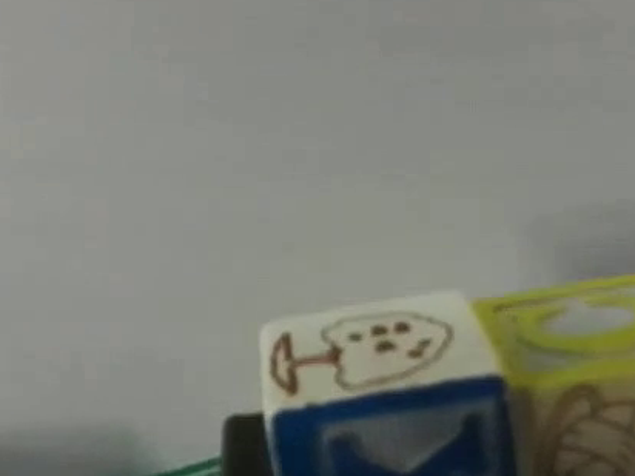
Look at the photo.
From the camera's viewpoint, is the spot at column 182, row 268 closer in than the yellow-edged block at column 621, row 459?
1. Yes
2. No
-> 2
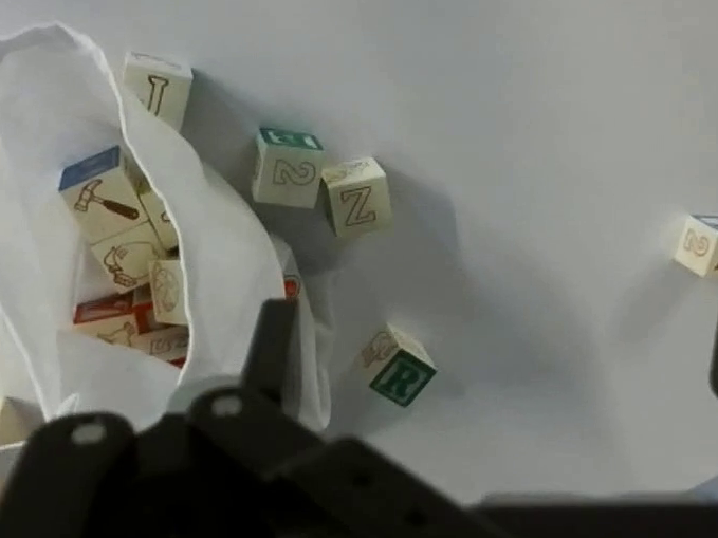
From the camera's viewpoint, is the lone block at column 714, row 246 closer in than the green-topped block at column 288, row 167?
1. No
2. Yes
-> 1
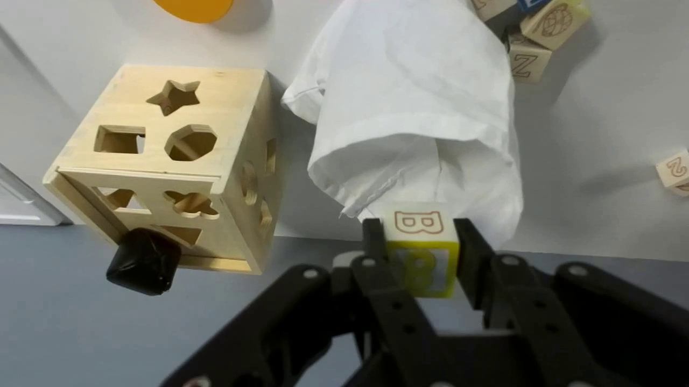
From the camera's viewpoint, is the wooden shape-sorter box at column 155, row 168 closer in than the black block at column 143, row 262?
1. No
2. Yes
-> 2
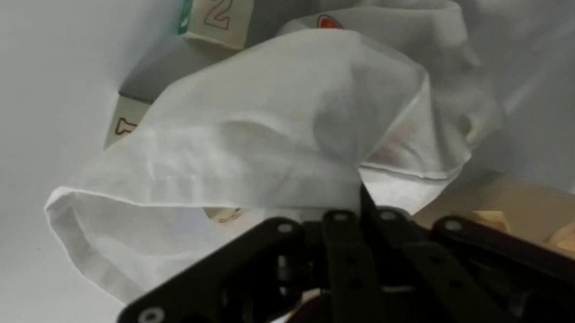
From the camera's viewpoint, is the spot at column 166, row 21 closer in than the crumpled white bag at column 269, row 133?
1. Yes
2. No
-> 2
